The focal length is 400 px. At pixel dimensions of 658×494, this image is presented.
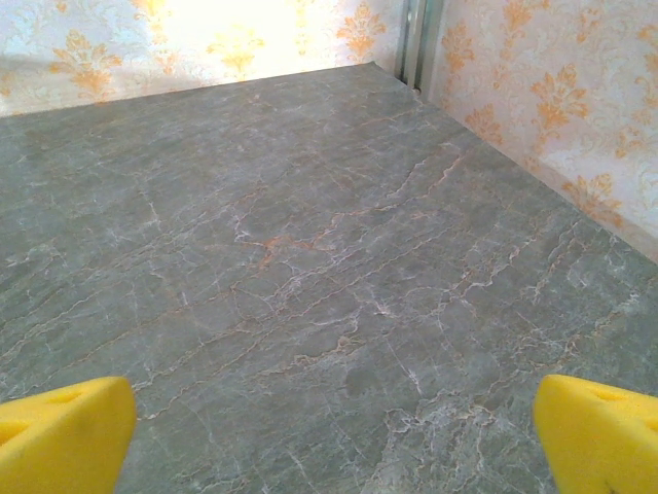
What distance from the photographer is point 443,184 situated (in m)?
0.298

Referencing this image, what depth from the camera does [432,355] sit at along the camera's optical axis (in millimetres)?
193

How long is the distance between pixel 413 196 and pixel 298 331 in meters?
0.137

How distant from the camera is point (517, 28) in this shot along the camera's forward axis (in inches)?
14.04

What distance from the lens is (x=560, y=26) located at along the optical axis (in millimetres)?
319

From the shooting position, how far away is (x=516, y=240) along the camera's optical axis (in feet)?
0.833

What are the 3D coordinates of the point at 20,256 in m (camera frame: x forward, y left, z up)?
(0.238, 0.187, -0.008)

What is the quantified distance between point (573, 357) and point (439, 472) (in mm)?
91

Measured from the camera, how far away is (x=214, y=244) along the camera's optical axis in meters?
0.248

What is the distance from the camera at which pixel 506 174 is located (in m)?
0.308

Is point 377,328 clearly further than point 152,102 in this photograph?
No

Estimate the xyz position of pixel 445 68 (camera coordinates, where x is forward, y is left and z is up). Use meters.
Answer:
(0.462, -0.130, 0.203)

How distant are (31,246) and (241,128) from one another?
0.186 m

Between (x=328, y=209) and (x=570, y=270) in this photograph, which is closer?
(x=570, y=270)

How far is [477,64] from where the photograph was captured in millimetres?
414

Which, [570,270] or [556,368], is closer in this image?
[556,368]

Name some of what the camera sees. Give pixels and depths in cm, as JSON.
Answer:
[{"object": "corner post", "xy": [416, 41], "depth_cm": 46.1}]

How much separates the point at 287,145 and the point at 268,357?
0.651 ft
